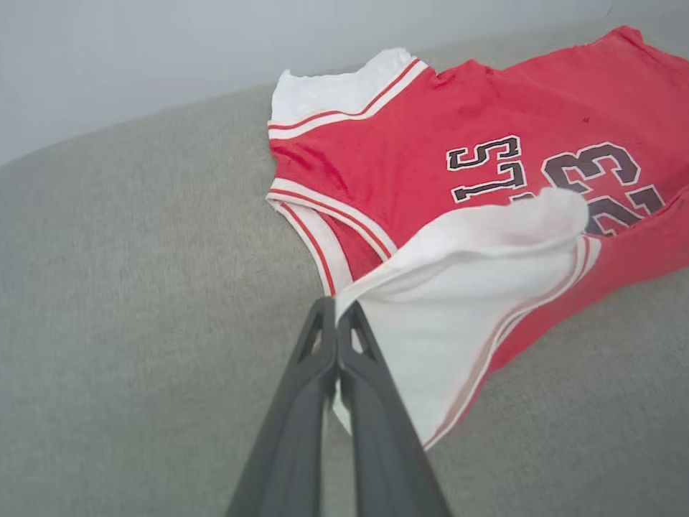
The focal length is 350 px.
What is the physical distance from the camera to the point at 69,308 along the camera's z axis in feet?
0.956

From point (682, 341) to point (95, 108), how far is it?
68.0 cm

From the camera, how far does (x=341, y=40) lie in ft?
1.577

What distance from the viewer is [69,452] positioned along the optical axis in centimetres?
23.5

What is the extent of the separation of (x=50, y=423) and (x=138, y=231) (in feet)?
0.534

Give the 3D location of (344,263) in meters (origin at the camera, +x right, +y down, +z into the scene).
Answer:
(0.000, 0.005, 0.278)

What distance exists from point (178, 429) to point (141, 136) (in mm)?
317

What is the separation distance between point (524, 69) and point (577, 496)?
0.387m

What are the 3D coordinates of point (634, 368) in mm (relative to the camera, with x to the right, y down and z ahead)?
(190, 73, 229)

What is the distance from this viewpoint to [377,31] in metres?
0.481

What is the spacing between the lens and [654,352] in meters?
0.231

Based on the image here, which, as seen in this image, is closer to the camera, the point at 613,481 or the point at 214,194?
the point at 613,481

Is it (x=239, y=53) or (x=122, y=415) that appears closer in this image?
(x=122, y=415)

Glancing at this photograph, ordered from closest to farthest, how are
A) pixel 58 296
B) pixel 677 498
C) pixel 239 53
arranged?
1. pixel 677 498
2. pixel 58 296
3. pixel 239 53

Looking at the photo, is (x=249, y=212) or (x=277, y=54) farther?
(x=277, y=54)

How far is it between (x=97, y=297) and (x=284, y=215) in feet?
0.562

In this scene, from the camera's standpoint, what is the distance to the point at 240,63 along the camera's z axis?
47.2 centimetres

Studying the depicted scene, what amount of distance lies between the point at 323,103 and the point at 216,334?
0.807 feet

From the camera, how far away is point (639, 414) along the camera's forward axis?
0.218 m

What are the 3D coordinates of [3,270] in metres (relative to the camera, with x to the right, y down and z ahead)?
(-0.328, 0.012, 0.325)

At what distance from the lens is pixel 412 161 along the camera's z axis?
12.53 inches

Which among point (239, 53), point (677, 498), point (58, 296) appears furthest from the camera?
point (239, 53)

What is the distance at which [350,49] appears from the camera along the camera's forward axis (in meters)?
0.494
